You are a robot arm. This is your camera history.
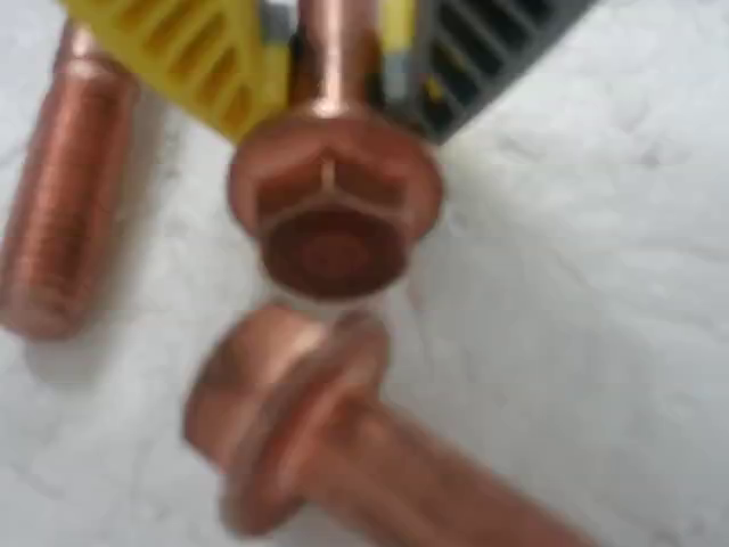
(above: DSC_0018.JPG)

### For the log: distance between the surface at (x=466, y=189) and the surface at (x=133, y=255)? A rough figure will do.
About 0.07 m, straight-line.

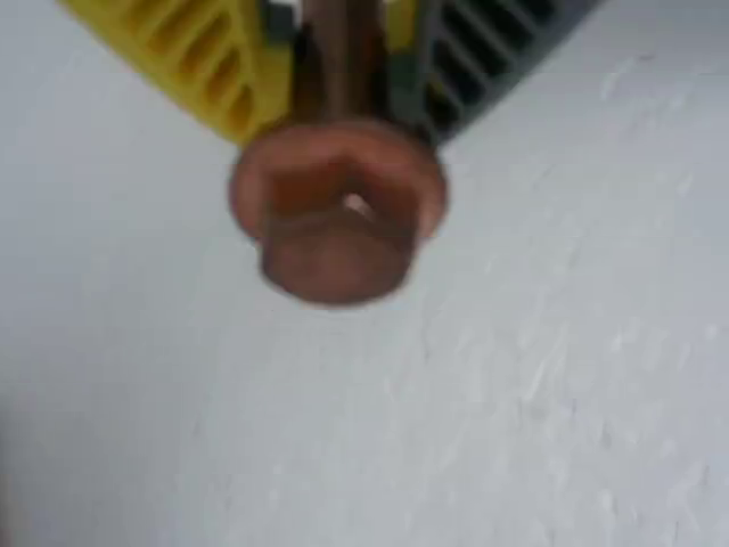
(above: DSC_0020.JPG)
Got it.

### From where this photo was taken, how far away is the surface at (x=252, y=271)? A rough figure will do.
It's about 0.27 m away.

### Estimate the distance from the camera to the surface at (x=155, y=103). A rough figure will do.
Depth: 0.25 m.

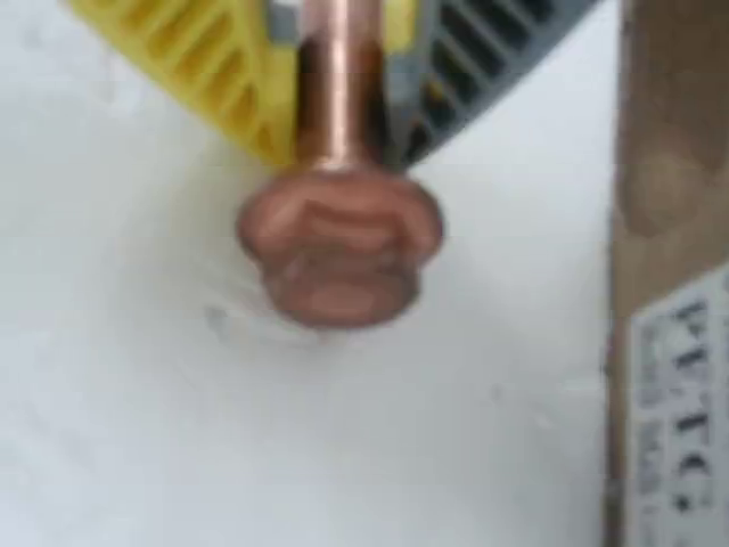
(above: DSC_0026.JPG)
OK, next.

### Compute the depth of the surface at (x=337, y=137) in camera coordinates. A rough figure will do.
That's 0.09 m.

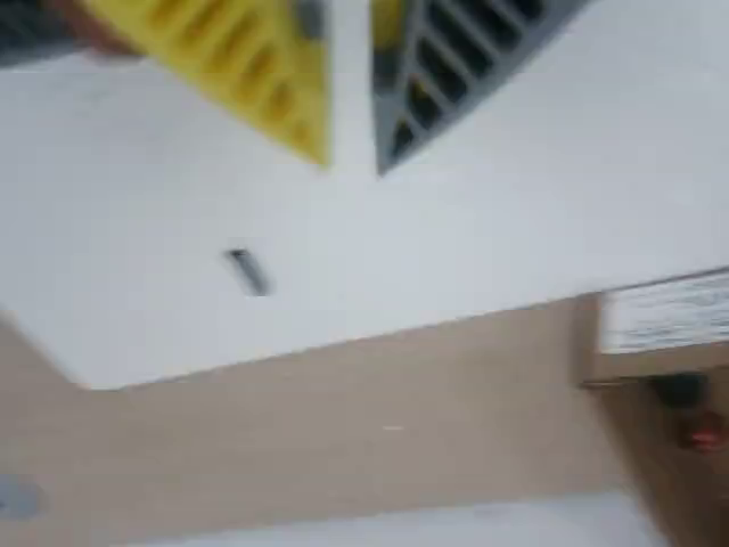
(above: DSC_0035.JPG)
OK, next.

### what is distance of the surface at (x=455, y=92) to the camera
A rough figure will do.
Roughly 0.10 m from the viewpoint.

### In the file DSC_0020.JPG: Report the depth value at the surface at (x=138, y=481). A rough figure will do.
Roughly 0.27 m.

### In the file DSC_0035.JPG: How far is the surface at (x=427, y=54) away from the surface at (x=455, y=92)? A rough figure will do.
It comes to 0.01 m.

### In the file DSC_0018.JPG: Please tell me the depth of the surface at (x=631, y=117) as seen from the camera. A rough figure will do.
I'd say 0.11 m.

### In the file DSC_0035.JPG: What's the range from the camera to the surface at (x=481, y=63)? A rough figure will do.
Close to 0.09 m.

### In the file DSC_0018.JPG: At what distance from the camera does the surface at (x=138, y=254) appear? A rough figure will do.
Estimated at 0.11 m.

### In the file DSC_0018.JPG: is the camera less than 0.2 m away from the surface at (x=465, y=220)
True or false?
True

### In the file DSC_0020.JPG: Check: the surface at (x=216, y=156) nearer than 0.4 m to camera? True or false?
True

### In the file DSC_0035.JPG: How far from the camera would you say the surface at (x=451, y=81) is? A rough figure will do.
About 0.10 m from the camera.

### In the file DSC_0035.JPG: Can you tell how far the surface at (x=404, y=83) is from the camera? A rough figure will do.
The surface at (x=404, y=83) sits about 0.10 m away.

